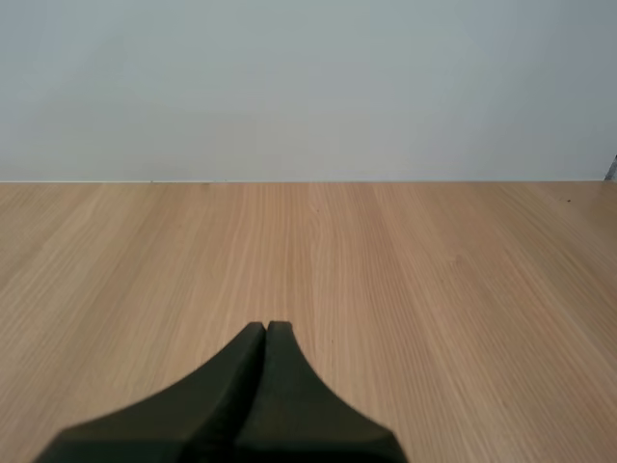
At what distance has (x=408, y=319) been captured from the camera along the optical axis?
292 mm

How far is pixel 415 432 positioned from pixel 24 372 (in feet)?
0.844

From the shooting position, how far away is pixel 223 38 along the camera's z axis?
38.6 cm

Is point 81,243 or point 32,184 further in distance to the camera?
point 32,184

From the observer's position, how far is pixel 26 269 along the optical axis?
0.335 metres

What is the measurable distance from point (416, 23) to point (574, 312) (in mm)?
314

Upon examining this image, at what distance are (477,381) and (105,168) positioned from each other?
1.517 ft

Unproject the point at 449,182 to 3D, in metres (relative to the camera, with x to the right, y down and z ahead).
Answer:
(0.180, -0.068, 0.484)

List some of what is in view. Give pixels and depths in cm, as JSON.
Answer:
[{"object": "table", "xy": [434, 271], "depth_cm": 34.0}]

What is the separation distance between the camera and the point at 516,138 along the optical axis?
46.3 centimetres

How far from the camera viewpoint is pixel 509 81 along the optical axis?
1.392 feet

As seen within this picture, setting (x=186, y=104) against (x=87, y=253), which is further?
(x=186, y=104)

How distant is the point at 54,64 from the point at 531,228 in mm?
541

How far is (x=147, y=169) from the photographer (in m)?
0.465

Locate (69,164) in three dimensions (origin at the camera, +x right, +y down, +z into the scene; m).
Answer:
(-0.298, -0.088, 0.459)

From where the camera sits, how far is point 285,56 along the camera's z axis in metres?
0.399

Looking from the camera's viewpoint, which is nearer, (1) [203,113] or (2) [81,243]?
(2) [81,243]

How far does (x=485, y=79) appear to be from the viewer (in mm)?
421
